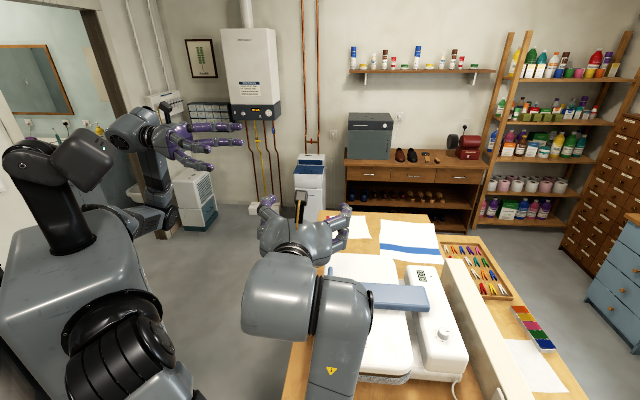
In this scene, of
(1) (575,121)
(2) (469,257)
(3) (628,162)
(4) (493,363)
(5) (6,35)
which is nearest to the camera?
(4) (493,363)

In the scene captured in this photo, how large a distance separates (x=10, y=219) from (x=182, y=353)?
4.165 ft

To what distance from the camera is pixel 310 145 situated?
3261 millimetres

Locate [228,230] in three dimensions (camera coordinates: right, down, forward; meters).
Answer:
(-1.022, 0.341, 3.198)

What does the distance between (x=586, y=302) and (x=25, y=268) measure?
10.535 feet

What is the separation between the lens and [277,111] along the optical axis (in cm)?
295.0

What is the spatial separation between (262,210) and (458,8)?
298.1 centimetres

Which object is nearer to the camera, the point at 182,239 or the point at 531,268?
the point at 531,268

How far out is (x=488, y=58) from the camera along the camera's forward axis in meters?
2.694

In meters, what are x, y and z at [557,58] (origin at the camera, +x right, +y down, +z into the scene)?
(2.110, -1.257, 2.544)

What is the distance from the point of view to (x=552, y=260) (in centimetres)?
270.4

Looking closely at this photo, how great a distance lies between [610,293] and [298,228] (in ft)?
8.865

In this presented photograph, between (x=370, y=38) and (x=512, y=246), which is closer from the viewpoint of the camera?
(x=370, y=38)

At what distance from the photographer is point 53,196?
0.465 m

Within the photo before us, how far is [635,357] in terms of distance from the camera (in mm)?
1858

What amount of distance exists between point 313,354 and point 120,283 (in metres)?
0.355

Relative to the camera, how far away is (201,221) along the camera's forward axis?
3.107 meters

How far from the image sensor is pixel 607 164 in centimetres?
232.9

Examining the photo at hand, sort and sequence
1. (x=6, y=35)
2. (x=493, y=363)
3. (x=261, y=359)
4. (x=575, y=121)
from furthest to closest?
(x=6, y=35), (x=575, y=121), (x=261, y=359), (x=493, y=363)

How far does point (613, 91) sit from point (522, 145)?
89.5 cm

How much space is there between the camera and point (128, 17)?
2.412m

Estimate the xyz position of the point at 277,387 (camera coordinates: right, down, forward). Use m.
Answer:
(-0.254, 1.122, 1.713)
